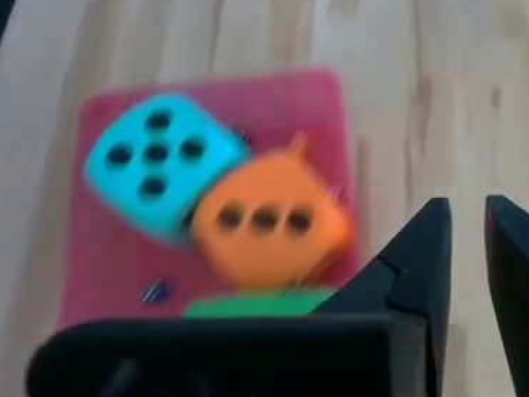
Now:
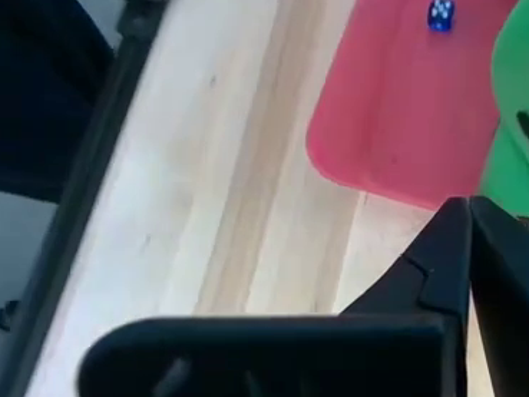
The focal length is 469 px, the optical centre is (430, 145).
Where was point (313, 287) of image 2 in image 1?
hidden
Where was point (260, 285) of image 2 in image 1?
hidden
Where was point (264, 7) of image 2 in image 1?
[35, 168]
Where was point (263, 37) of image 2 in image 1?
[35, 191]
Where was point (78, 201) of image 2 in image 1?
out of view
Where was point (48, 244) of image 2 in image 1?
out of view
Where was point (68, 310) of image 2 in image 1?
out of view
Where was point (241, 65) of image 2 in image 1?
[18, 214]
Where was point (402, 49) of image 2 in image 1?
hidden
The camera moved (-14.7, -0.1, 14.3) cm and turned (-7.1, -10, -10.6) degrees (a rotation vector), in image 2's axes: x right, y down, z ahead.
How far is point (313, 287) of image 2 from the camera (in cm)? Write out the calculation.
Same point in image 1: hidden, so can't triangulate
Depth by eye: about 24.0 cm
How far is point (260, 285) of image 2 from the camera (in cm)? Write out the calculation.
Same point in image 1: hidden, so can't triangulate
Depth by eye: about 24.1 cm
